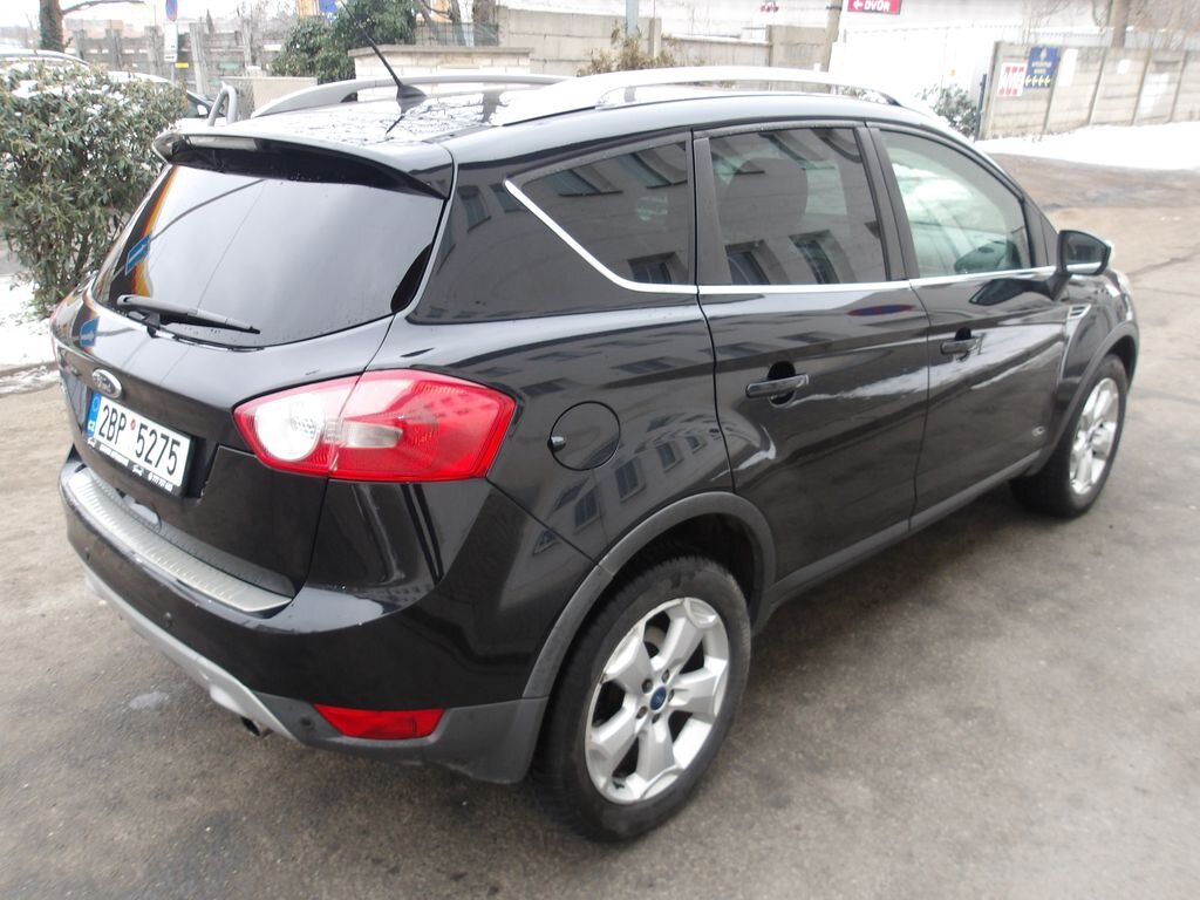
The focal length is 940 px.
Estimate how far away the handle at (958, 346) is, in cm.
273.0
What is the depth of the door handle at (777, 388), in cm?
209.8
